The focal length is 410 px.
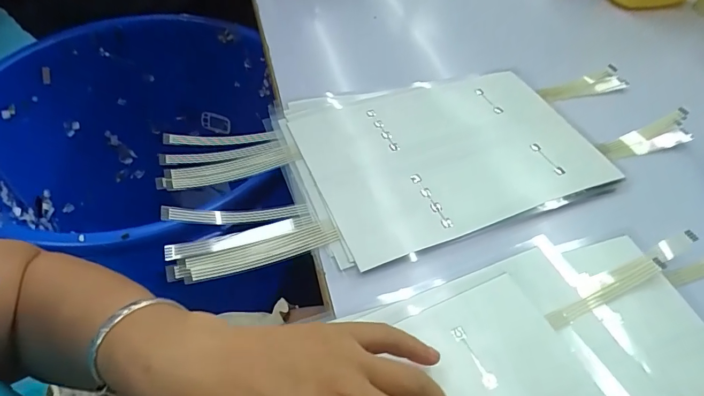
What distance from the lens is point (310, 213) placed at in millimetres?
323

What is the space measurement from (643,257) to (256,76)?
684mm

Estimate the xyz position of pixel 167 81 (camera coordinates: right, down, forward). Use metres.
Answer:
(-0.385, -0.242, 0.862)

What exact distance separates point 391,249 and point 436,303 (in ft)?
0.158

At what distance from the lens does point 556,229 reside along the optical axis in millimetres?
339

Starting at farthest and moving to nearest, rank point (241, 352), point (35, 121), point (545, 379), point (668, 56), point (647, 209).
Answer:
point (35, 121) > point (668, 56) > point (647, 209) > point (545, 379) > point (241, 352)

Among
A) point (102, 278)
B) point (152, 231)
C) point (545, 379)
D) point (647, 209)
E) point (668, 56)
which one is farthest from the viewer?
point (668, 56)

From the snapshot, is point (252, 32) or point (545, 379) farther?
point (252, 32)

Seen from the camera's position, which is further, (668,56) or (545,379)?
(668,56)

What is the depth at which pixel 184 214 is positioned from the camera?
302 millimetres

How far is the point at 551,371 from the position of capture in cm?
25.8

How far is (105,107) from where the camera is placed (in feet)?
2.812

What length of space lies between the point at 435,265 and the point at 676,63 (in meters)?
0.628

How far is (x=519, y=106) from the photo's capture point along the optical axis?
0.404 m

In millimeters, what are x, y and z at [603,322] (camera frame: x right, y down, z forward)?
(171, 85, 282)

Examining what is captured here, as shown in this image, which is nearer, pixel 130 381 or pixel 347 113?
pixel 130 381

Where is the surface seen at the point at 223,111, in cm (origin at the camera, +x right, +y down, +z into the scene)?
(-27.7, -18.7, 89.6)

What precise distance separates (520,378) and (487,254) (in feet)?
0.285

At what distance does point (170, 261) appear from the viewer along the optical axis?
29.5 cm

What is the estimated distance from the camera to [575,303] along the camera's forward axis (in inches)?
11.38

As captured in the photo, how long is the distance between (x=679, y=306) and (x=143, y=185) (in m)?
0.992

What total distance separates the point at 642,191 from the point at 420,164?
0.199m

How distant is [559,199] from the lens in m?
0.340
